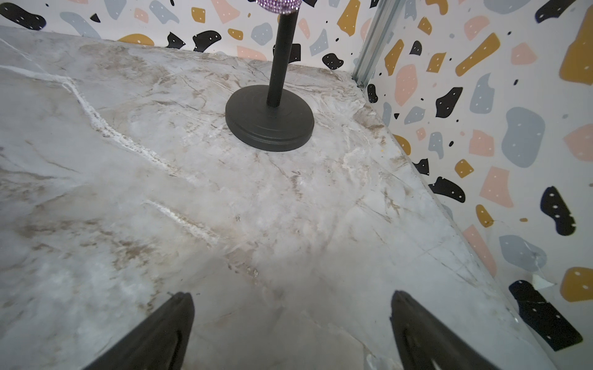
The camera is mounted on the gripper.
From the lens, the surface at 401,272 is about 180mm away.
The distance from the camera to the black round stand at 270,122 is 240mm.
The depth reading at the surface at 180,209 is 173mm.
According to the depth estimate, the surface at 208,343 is 126mm from the camera.
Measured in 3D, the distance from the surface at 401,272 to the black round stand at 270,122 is 193mm.
